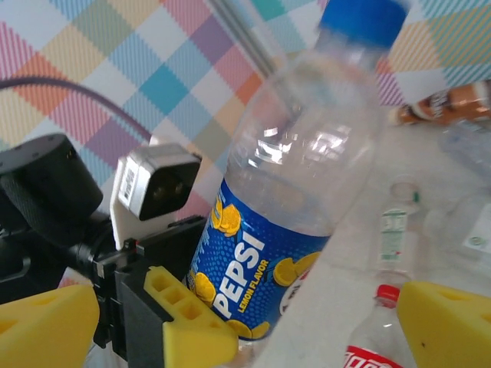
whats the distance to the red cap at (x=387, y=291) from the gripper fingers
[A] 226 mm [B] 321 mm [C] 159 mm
B
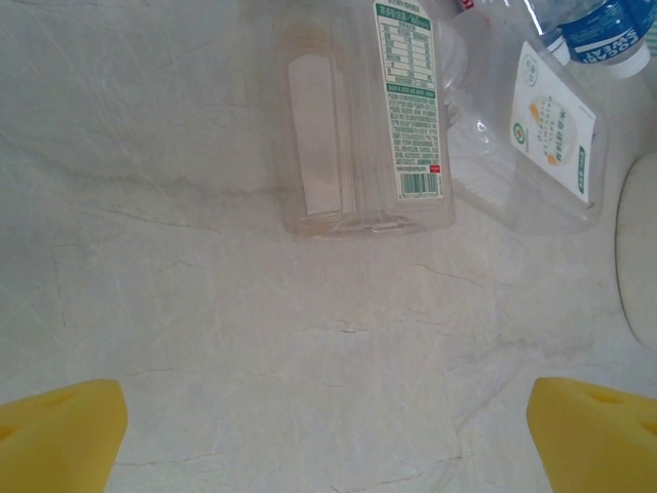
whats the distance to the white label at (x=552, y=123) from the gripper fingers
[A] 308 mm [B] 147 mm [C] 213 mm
C
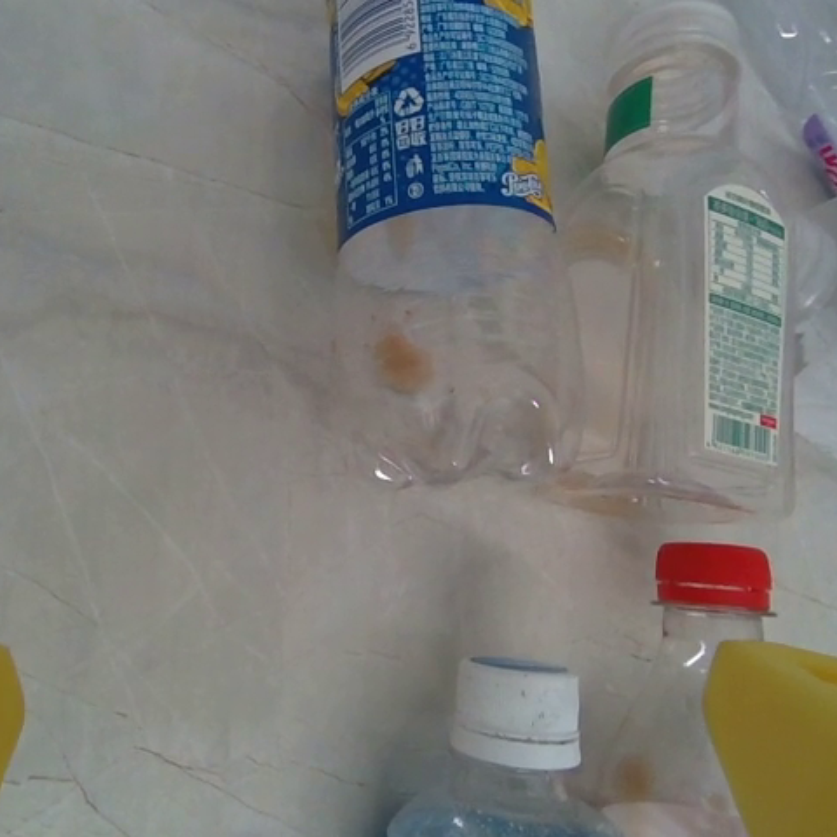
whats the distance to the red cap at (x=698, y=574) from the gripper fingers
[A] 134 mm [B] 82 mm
A
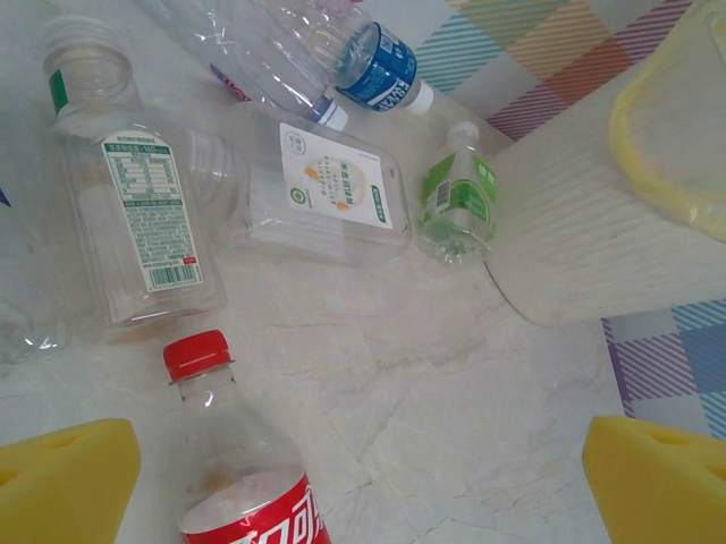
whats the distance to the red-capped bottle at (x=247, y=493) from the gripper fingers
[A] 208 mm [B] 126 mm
B
